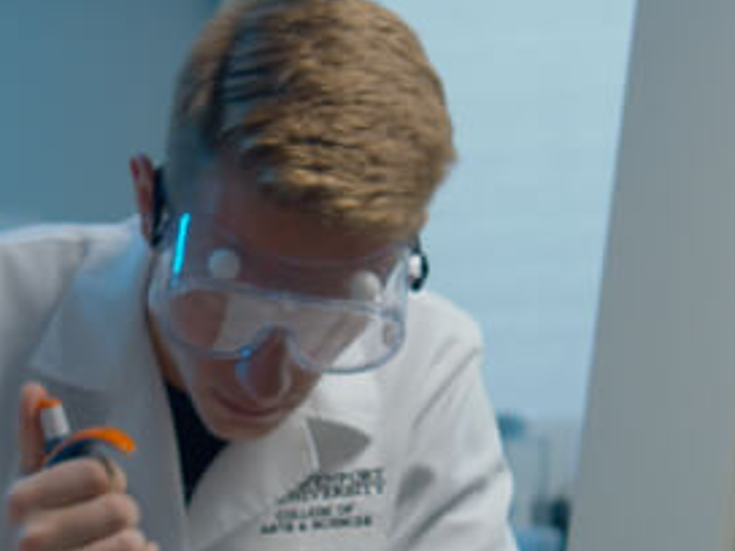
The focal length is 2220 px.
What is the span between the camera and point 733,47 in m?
3.62

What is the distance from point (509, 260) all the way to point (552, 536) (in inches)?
27.0

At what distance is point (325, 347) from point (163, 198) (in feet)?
0.71

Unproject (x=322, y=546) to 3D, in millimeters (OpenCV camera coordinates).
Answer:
(-42, 258, 2093)

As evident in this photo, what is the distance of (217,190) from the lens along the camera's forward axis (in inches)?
72.9

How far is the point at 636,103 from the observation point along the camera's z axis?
367cm

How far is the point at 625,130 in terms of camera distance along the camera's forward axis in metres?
3.67

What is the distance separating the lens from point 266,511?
2.08m

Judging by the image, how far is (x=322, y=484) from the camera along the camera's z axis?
2.11 metres

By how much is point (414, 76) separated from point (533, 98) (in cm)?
333

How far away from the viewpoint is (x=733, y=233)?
11.7 ft

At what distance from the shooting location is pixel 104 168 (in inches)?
193

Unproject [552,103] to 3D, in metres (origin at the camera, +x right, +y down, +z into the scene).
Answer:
(0.43, -0.40, 5.22)

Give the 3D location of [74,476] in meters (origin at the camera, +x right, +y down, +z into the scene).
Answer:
(-0.22, 0.15, 1.64)

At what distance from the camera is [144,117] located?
5.08m
